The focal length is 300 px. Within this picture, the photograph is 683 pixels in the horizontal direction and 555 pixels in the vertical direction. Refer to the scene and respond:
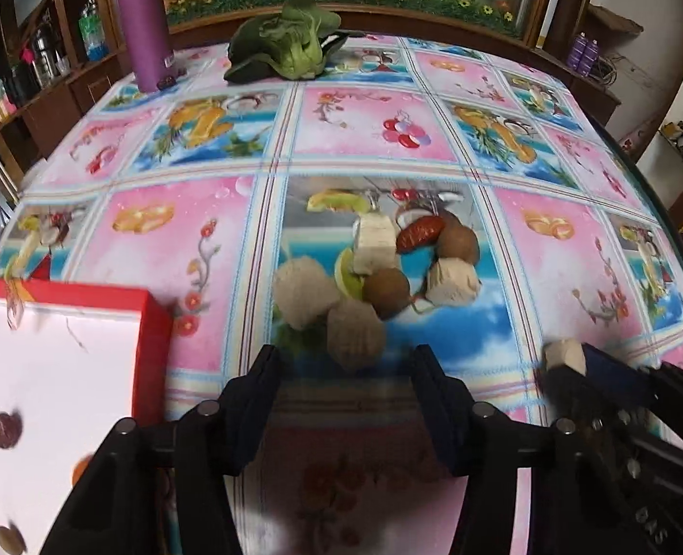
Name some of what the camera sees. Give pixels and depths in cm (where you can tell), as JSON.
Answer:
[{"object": "red date", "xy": [421, 233], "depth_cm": 14.8}, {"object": "leafy green vegetable", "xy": [290, 48], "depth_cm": 23.0}, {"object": "purple bottle", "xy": [143, 24]}, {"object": "red tray", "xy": [153, 308], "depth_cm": 11.1}]

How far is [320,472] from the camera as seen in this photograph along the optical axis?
0.333ft

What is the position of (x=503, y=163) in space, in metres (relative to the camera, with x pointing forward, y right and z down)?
(0.212, 0.138, -0.098)

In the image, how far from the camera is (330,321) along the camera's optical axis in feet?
0.380

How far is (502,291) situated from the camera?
5.86 inches

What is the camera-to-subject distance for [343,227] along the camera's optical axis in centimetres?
16.5

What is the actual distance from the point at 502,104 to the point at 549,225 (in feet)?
0.709

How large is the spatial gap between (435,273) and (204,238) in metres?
0.127

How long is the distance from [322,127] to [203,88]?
186mm

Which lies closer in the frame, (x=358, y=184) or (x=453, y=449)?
(x=453, y=449)

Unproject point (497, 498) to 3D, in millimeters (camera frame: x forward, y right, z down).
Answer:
(43, 33, 47)

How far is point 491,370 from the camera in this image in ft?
0.413

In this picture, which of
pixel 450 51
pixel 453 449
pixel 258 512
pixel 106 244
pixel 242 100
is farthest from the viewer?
pixel 450 51

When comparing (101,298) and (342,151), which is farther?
(342,151)

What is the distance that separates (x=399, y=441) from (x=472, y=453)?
52 millimetres

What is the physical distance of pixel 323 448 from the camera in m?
0.107

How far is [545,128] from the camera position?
0.889 feet

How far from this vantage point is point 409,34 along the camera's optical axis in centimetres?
83.3
